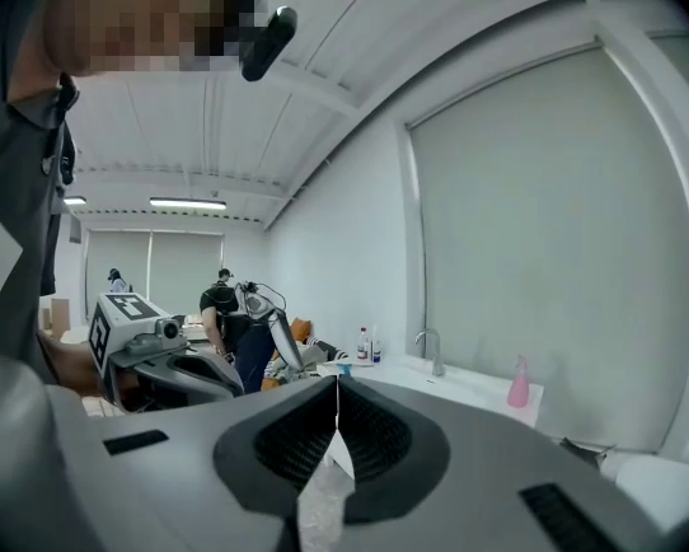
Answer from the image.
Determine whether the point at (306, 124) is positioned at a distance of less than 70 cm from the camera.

no

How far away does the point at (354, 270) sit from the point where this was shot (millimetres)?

Around 1647 mm.

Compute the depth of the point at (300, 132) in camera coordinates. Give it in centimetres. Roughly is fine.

The point at (300, 132) sits about 178 cm away.

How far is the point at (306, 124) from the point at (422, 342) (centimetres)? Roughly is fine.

Roughly 227 cm.

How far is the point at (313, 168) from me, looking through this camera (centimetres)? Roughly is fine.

The point at (313, 168) sits about 219 cm away.

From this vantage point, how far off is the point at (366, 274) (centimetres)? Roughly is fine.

The camera is 151 cm from the point at (366, 274).

